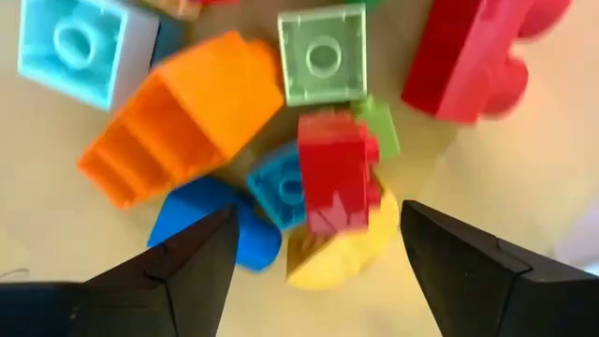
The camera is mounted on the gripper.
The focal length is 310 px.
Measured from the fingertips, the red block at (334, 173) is 2.4 cm away.
